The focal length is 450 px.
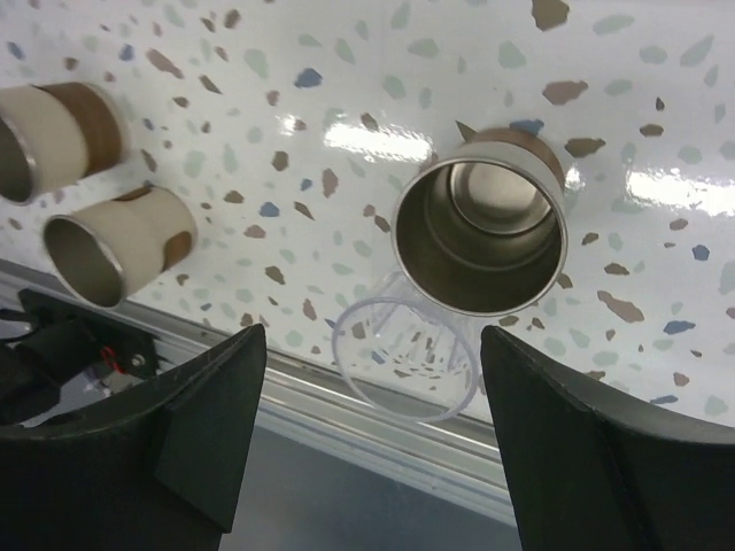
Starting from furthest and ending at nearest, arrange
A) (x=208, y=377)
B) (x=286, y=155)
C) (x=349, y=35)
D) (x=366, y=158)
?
(x=286, y=155) → (x=366, y=158) → (x=349, y=35) → (x=208, y=377)

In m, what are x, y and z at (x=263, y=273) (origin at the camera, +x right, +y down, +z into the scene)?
(-0.094, -0.007, 0.377)

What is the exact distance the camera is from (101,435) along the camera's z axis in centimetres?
6.2

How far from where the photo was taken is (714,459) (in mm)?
47

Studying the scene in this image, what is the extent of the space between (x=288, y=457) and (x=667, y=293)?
1.310 ft

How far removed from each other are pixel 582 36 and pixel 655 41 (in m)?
0.032

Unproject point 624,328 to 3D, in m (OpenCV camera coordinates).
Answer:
(0.155, 0.029, 0.282)

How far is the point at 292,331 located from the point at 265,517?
32.6 cm

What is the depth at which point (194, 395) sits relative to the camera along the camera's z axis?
91 millimetres

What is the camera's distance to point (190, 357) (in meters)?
0.476

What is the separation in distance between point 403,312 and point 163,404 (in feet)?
0.875

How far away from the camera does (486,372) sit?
14.3cm

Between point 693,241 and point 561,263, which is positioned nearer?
point 561,263

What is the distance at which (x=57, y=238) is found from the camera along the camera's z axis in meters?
0.335

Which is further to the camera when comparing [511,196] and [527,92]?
[511,196]

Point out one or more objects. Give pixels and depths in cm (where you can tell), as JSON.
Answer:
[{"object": "metal cup", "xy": [480, 235], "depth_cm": 27.9}, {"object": "clear cup", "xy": [404, 356]}]

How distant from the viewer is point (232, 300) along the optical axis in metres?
0.409

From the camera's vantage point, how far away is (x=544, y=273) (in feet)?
0.686
